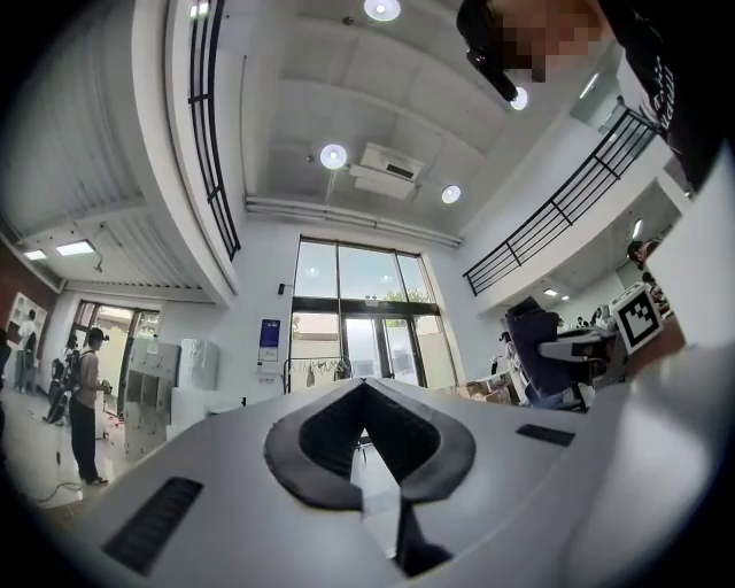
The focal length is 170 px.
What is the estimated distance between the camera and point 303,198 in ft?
13.413

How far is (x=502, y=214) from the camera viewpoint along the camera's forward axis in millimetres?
3743

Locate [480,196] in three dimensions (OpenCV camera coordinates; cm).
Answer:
(358.7, -297.5, 420.4)

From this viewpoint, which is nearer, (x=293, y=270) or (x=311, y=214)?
(x=293, y=270)

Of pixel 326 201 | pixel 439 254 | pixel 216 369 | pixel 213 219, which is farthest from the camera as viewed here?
pixel 439 254

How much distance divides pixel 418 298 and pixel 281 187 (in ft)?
14.973

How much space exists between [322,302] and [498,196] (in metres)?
5.575

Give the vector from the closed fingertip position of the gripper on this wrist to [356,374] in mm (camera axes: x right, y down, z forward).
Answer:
(-93, 1344, 2772)

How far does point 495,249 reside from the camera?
3884 millimetres

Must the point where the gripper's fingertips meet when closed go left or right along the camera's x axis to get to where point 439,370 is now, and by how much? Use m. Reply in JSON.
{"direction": "right", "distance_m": 1.678}

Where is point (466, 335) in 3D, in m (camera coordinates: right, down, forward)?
(2.549, 0.981, 3.764)

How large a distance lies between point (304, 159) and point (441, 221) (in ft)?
15.430

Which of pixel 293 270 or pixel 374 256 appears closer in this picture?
pixel 293 270

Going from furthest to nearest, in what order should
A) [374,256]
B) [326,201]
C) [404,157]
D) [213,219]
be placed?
1. [374,256]
2. [326,201]
3. [404,157]
4. [213,219]

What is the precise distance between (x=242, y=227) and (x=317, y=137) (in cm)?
260.8

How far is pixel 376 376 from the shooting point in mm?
2971

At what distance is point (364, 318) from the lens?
3.463 metres

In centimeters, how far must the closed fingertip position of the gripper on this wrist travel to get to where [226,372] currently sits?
289.0

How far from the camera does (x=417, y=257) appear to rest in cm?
502.0

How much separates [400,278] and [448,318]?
1.535m

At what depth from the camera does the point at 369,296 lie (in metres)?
3.723

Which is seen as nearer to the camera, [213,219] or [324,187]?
[213,219]

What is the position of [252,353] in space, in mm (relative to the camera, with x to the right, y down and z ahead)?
(-1619, 857, 2256)

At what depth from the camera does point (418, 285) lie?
14.654 ft

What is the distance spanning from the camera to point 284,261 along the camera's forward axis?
3.229 meters

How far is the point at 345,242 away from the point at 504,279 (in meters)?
4.212

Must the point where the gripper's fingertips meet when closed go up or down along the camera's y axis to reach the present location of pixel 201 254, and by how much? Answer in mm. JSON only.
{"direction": "up", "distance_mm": 515}
